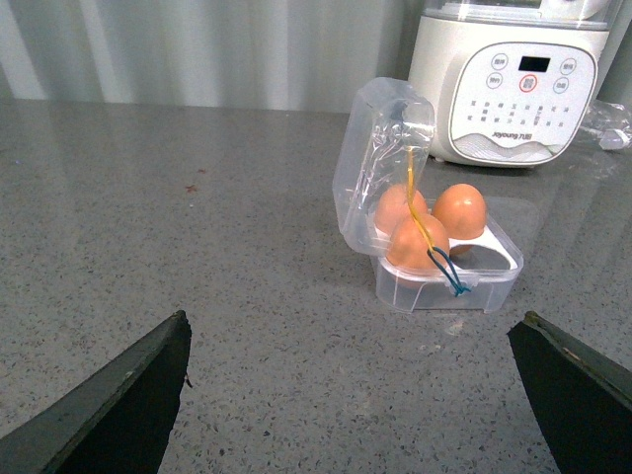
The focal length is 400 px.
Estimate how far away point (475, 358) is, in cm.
23.4
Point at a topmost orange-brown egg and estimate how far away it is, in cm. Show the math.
Pixel: (459, 207)
Edge pixels: (446, 189), (480, 235)
Span in the image = √((480 - 446)² + (235 - 189)²) = 57 px
True span ≈ 4.4 cm
Distance = focal length × true span / span in the image = 400 × 4.4 / 57 = 30.9 cm
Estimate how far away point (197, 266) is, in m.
0.301
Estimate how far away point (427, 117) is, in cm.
19.7
